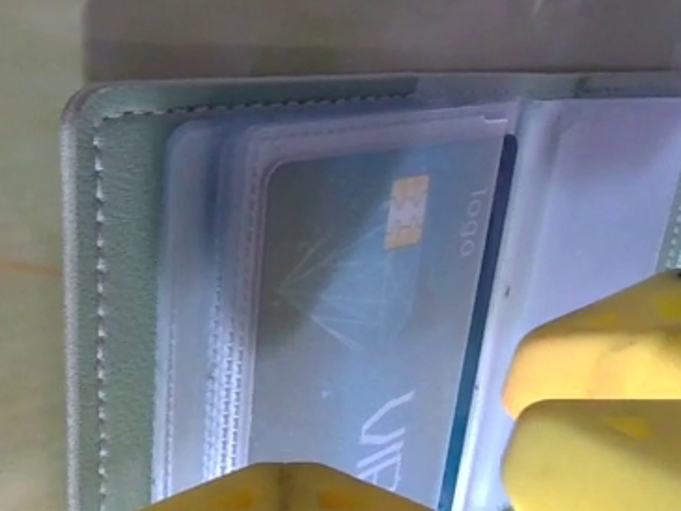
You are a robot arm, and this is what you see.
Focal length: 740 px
Depth comparison between the surface at [482, 448] and the surface at [668, 411]: which is farther? Tell me briefly.
Answer:
The surface at [482, 448], it's more distant.
Which of the surface at [644, 455] or the surface at [644, 301] is the shorter distance from the camera? Tell me briefly.
Answer:
The surface at [644, 455] is nearer the lens.
Range to the surface at [228, 455]? Report lengths in inches. Tell me briefly.
Answer:
The surface at [228, 455] sits about 4.1 inches away.
